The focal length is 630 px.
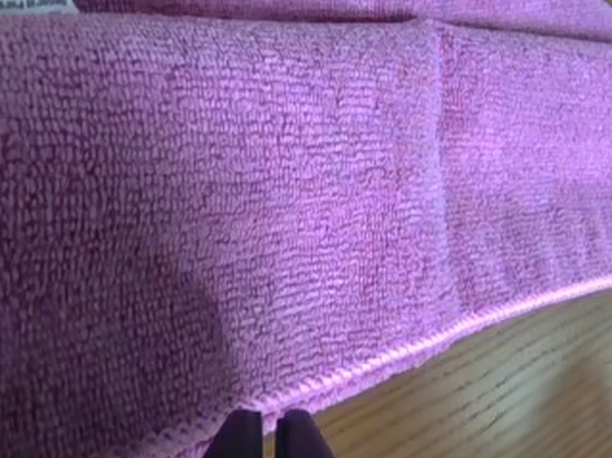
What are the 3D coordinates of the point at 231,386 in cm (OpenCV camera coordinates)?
(-1.3, 2.7, 10.7)

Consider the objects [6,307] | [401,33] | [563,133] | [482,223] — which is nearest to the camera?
[6,307]

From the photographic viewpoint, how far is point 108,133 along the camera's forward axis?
93mm

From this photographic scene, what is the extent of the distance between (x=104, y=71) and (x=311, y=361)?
64mm

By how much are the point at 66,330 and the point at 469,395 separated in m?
0.139

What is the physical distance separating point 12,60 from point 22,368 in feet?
0.141

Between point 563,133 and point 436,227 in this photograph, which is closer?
point 436,227

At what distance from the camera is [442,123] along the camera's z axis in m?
0.163

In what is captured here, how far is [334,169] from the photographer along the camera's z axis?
0.128 meters

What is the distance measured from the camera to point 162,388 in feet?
0.323

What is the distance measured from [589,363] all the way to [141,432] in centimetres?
19.5

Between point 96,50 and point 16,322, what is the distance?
0.042m

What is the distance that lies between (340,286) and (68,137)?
0.062 meters

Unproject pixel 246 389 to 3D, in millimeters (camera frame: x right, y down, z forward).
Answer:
(-11, 28, 109)

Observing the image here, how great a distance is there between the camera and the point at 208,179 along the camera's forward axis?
0.106 metres

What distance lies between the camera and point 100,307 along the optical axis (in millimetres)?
92

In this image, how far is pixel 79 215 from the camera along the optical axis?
0.090m

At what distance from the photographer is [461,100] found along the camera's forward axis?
0.167 metres

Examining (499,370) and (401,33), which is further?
(499,370)

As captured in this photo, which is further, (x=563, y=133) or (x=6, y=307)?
(x=563, y=133)

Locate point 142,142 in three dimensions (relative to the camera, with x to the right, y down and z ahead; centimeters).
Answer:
(-2.6, -1.4, 9.7)

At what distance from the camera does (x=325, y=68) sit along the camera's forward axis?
0.413ft

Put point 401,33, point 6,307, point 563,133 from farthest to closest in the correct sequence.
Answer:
point 563,133 → point 401,33 → point 6,307
